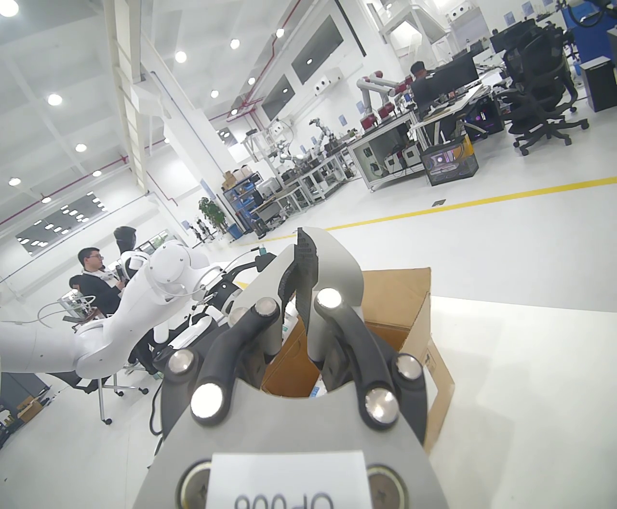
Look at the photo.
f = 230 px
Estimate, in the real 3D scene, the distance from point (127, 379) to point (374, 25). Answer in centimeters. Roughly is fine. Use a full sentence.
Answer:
The segment joining point (127, 379) and point (374, 25) has a length of 729 cm.
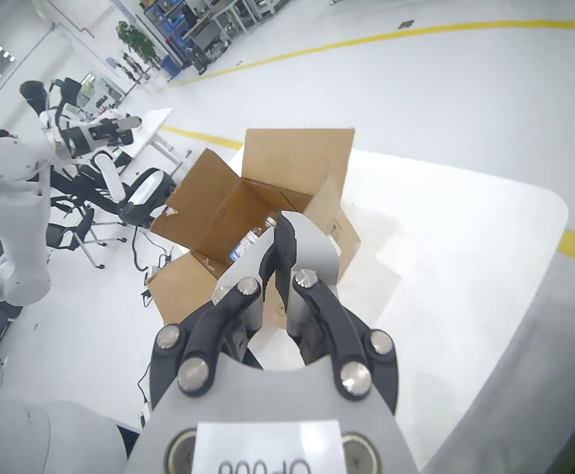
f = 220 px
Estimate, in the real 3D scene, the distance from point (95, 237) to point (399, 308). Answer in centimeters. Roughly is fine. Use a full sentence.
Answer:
The segment joining point (95, 237) and point (399, 308) has a length of 331 cm.
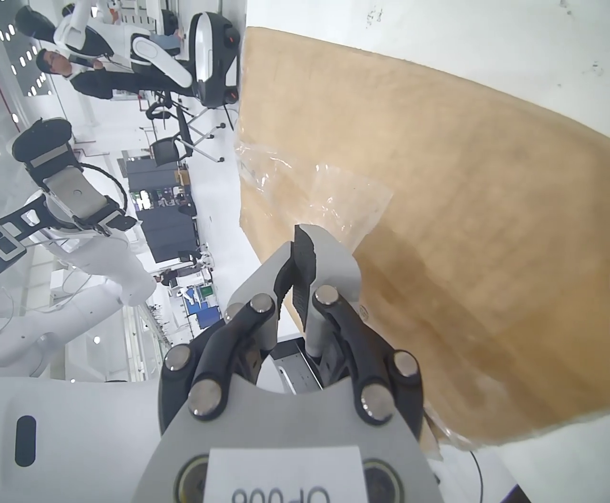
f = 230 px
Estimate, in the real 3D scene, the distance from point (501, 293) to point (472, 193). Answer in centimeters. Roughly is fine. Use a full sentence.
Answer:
The segment joining point (501, 293) and point (472, 193) has a length of 4 cm.
